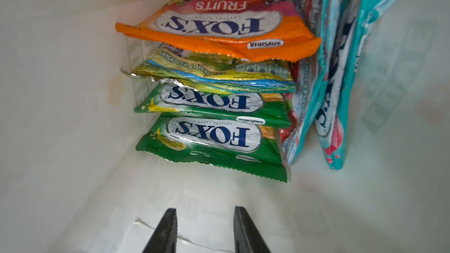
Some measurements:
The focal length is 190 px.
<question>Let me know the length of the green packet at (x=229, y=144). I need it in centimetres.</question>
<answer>12.1 cm</answer>
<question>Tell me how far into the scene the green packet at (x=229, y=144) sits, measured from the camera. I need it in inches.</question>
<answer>6.5 in</answer>
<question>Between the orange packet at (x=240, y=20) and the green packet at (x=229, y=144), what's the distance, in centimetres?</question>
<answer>9.4 cm</answer>
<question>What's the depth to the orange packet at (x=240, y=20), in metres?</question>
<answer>0.143 m</answer>
